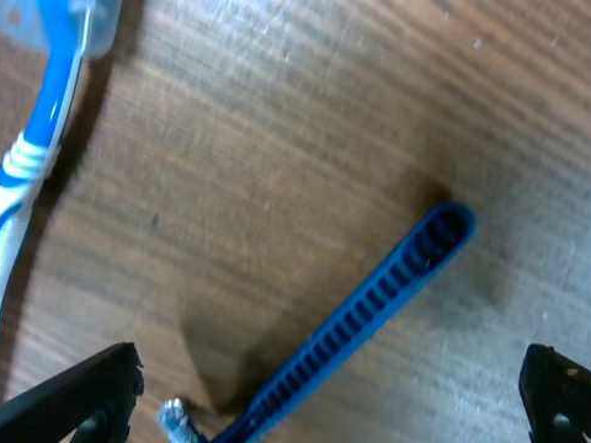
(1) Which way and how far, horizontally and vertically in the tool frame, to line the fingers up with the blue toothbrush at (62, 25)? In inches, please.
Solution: left by 2.1 in, up by 2.9 in
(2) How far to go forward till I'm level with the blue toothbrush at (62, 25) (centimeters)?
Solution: roughly 1.6 cm
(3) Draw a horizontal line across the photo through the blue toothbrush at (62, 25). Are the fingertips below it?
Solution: yes
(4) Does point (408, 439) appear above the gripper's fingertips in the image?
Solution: no
